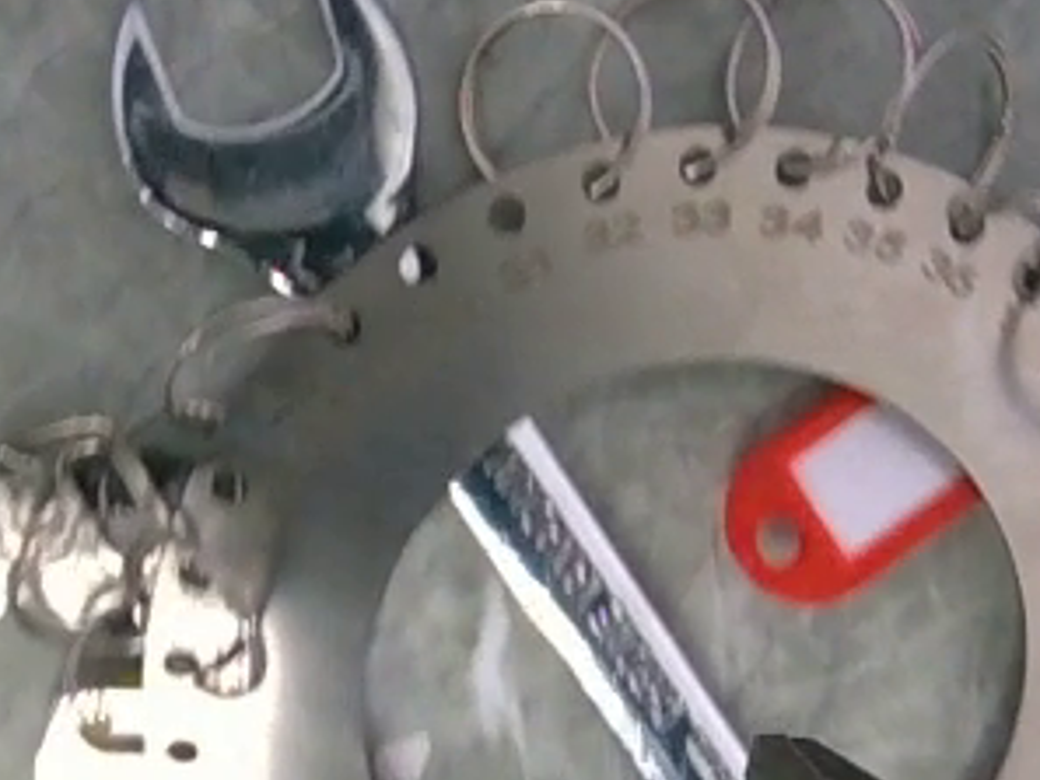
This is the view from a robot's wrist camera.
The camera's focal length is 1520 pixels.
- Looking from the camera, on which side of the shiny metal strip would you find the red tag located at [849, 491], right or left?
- right
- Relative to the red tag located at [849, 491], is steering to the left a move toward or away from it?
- away from
